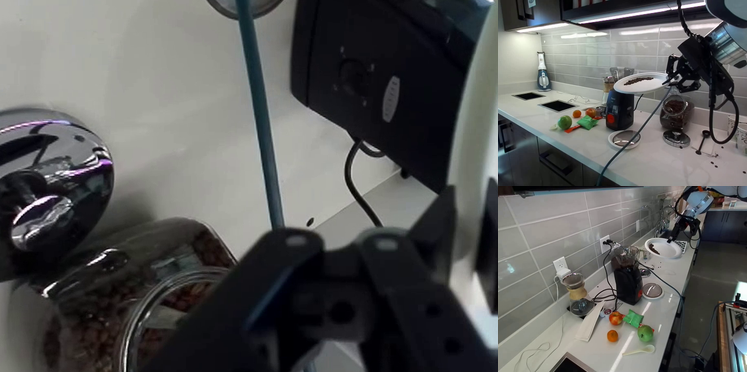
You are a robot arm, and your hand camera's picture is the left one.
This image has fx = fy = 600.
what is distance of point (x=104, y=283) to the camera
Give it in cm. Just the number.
43.5

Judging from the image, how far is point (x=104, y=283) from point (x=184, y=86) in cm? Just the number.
15.9

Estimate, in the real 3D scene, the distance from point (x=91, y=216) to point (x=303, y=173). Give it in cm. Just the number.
26.9

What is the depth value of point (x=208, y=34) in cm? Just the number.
47.1

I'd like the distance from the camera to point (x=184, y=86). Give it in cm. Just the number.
48.1

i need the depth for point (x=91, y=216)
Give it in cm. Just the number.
46.9

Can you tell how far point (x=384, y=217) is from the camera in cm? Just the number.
77.9

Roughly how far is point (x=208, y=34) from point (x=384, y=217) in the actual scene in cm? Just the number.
40.6

